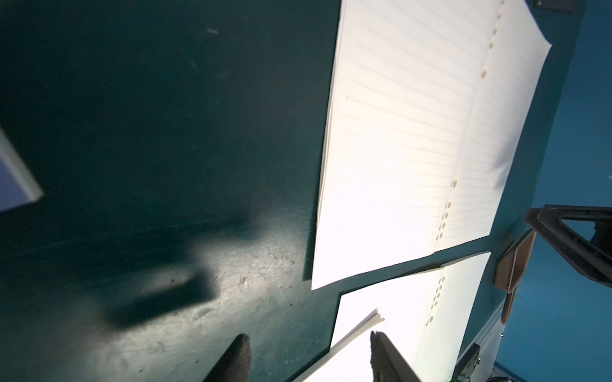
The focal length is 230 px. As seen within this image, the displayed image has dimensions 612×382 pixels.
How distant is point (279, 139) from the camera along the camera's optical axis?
10.6 cm

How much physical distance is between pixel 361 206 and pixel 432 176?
81 mm

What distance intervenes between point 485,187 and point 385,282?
0.552 ft

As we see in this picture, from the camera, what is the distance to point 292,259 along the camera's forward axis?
0.124 m

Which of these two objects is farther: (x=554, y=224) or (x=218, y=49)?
(x=554, y=224)

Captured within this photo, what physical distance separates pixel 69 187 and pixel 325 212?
102 millimetres

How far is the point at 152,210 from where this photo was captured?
0.085 meters

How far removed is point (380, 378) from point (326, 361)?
0.102 metres

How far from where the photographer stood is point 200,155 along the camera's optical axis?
8.9 cm

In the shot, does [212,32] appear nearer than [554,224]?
Yes

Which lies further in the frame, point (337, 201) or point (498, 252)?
point (498, 252)

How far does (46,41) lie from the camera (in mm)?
64

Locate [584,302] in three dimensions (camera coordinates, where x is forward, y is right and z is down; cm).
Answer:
(41.5, 53.0, 19.7)

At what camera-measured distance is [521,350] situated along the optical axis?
1.709 ft

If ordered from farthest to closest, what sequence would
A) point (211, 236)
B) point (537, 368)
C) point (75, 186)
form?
1. point (537, 368)
2. point (211, 236)
3. point (75, 186)

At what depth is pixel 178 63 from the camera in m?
0.080

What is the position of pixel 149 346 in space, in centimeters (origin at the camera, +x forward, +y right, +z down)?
(9.4, -6.4, 6.0)

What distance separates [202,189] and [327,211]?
0.217 feet

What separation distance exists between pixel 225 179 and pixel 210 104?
27 mm

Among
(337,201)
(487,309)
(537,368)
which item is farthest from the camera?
(537,368)

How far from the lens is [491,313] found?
0.425 metres

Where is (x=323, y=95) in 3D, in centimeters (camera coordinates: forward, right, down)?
(11.3, 0.9, -4.3)

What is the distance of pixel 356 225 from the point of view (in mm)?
146
